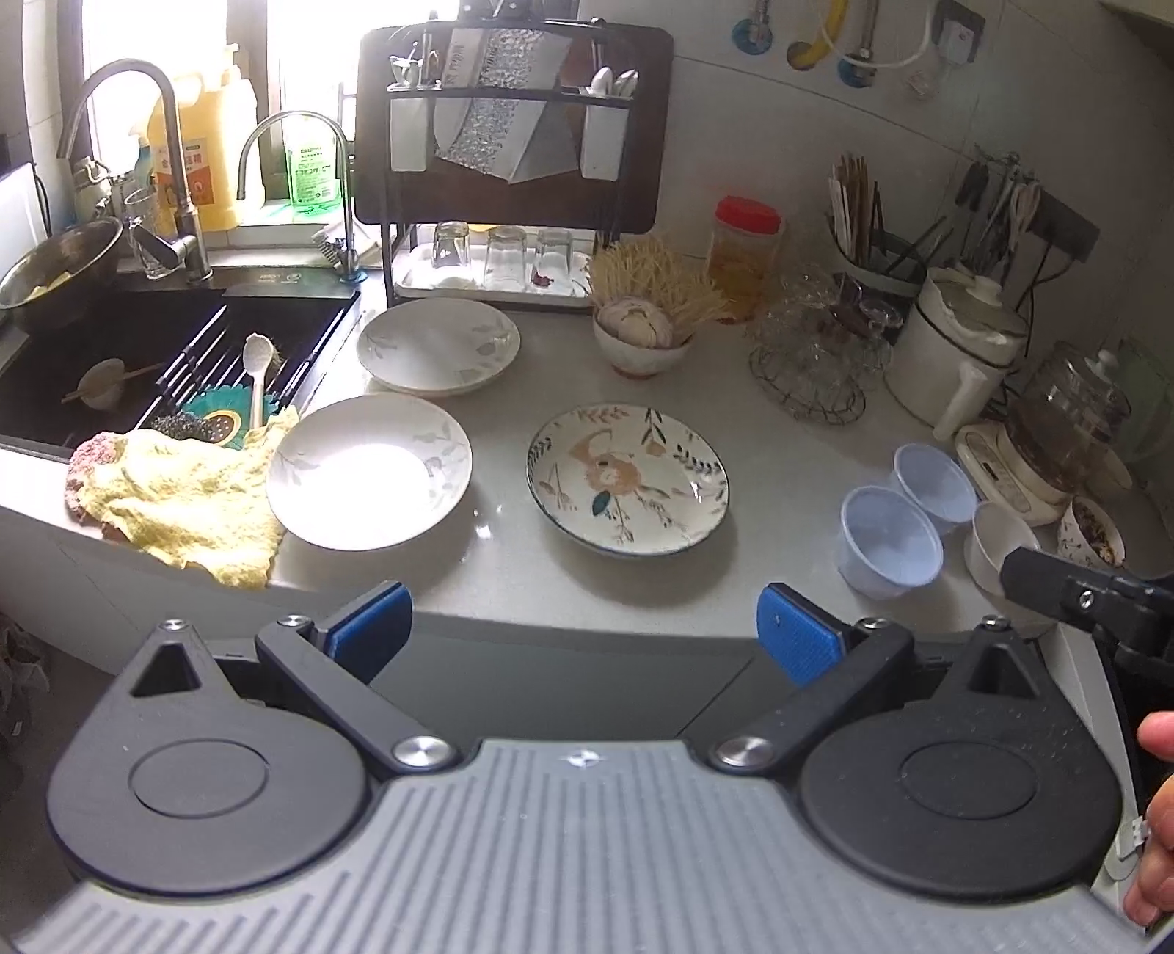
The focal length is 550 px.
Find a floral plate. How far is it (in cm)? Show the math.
Pixel: (628, 479)
Endpoints: (526, 461), (730, 498)
Span in the image = sqrt((730 - 526)^2 + (498 - 461)^2) = 207 px
Actual span ≈ 17.6 cm
Depth = focal length * actual span / span in the image = 550 * 17.6 / 207 = 46.8 cm
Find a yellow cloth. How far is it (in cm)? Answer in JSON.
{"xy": [184, 500], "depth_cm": 38.8}
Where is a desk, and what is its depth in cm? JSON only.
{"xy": [771, 456], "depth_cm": 54.2}
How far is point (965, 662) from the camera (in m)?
0.073
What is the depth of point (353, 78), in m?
0.529
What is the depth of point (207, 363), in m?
0.615
